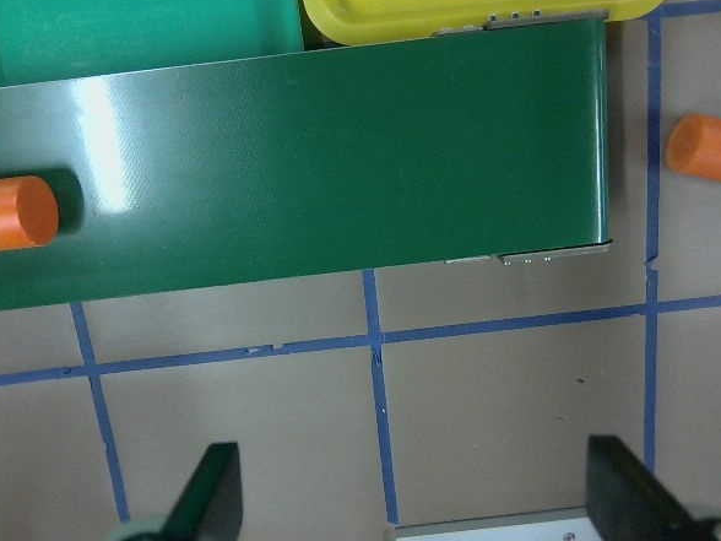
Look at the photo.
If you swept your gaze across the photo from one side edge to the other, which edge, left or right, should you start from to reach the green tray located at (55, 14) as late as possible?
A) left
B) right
B
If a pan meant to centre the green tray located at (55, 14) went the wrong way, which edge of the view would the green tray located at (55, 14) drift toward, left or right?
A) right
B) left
B
